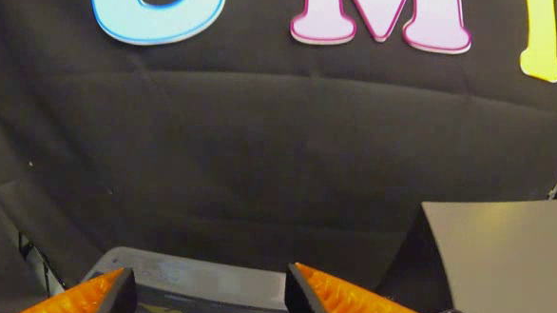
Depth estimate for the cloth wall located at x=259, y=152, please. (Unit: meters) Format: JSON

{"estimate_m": 0.622}

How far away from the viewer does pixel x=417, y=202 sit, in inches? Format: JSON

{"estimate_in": 25.8}

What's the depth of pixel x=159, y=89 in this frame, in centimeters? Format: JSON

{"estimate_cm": 56.9}

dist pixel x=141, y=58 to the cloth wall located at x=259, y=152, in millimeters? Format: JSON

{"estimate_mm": 322}

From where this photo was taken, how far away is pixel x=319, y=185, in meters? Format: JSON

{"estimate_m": 0.650}

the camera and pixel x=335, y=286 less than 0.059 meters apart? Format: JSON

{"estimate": false}

